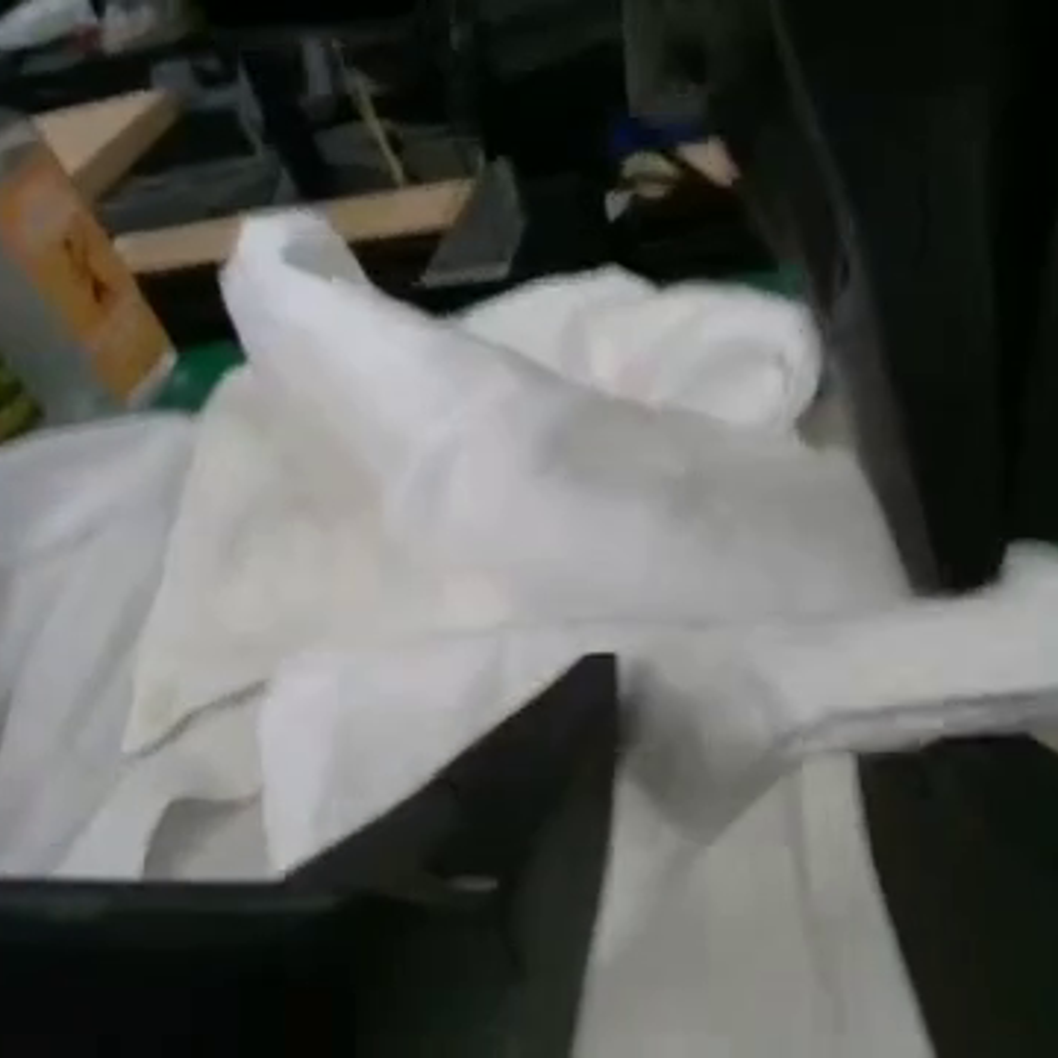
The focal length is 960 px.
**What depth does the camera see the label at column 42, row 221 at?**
449 millimetres

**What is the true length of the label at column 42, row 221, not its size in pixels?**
117 millimetres

